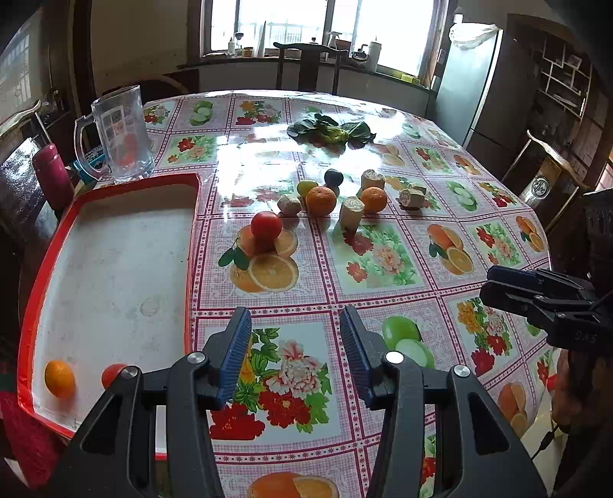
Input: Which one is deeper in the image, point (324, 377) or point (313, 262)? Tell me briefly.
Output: I think point (313, 262).
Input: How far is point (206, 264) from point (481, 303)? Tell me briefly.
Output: About 32.2 cm, straight-line.
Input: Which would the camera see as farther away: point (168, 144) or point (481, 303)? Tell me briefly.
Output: The more distant is point (168, 144).
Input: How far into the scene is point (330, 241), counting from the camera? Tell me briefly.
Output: Approximately 25.8 cm.
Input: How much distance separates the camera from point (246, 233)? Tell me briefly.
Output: Point (246, 233) sits about 25.3 cm away.
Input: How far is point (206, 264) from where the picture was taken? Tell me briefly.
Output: Estimated at 22.2 cm.
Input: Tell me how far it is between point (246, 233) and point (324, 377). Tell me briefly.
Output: About 16.5 cm, straight-line.
